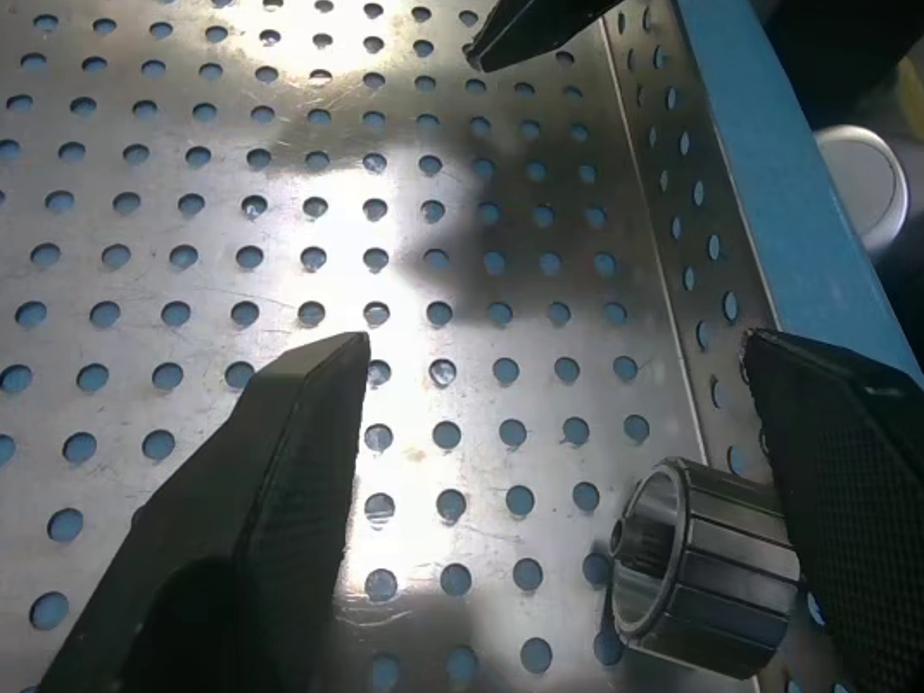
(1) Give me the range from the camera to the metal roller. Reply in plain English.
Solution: The range from the camera to the metal roller is 10.7 centimeters.
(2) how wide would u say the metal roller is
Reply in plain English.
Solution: Width-wise, the metal roller comes in at 3.3 centimeters.
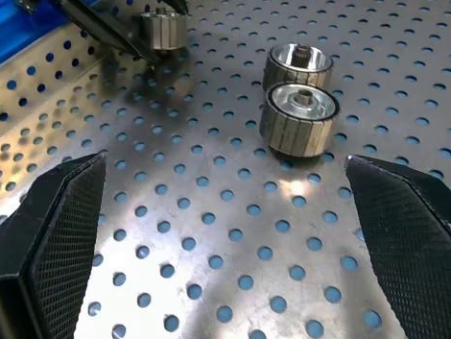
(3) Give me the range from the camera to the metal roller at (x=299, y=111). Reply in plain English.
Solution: The range from the camera to the metal roller at (x=299, y=111) is 17.3 centimeters.
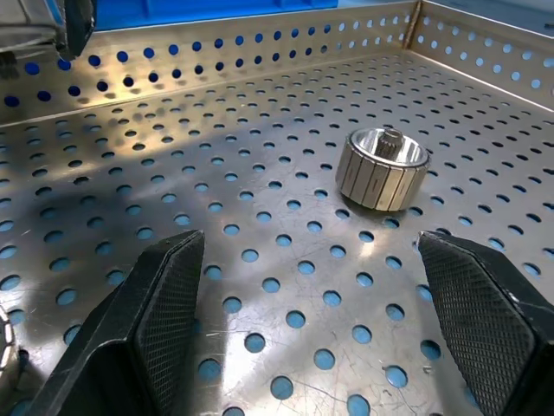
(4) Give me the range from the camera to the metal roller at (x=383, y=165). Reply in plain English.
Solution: The range from the camera to the metal roller at (x=383, y=165) is 13.8 centimeters.
